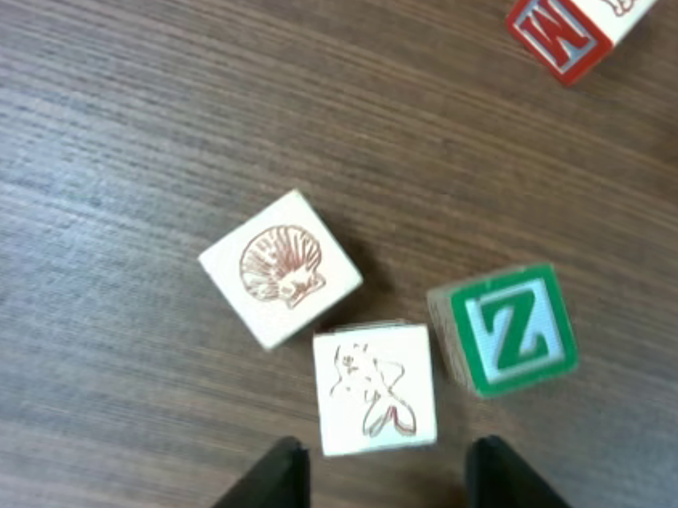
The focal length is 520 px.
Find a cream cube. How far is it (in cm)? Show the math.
Position in the image: (278, 267)
Endpoints: (231, 305), (330, 234)
Apparent span = sqrt((330 - 231)^2 + (305 - 234)^2) = 122 px
True span: about 3.0 cm
Distance from the camera = focal length * true span / apparent span = 520 * 3.0 / 122 = 12.8 cm
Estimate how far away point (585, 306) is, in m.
0.173
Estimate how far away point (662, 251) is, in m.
0.177
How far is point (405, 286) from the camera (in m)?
0.165
